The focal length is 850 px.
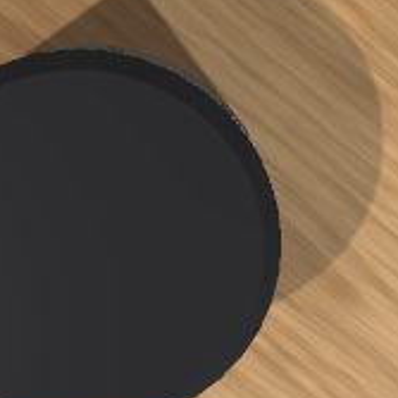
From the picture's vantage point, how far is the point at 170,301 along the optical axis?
184 millimetres

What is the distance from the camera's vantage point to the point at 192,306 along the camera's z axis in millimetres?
185

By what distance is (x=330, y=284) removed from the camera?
220mm

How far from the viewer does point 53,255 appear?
182mm

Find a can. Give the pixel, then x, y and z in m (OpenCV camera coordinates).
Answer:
[86,234], at (-0.024, 0.008, 0.181)

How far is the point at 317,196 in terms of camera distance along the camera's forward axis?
216 millimetres

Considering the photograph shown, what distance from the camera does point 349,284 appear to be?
22.1cm
